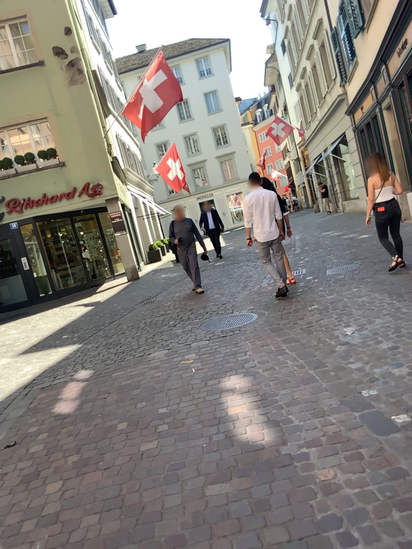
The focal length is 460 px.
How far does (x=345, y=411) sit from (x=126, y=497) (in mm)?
1347

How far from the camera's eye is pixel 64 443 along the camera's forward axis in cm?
320

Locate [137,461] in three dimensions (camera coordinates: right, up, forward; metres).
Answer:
(-0.41, -1.12, 2.70)

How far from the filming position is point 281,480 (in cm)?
220

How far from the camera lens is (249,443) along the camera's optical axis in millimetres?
2611

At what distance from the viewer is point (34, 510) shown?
96.3 inches

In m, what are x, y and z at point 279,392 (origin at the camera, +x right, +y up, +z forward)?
(0.51, -0.85, 3.23)

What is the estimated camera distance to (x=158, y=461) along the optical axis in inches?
104

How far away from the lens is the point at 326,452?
2.36 metres

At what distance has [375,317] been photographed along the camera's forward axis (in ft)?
14.4

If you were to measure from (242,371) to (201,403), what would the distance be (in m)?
0.60

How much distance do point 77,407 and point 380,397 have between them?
2.45m

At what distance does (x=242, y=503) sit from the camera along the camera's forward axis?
6.86 feet

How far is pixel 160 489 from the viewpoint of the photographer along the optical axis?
92.7 inches

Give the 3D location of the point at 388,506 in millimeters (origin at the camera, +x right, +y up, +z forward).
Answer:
(755, -970, 1895)
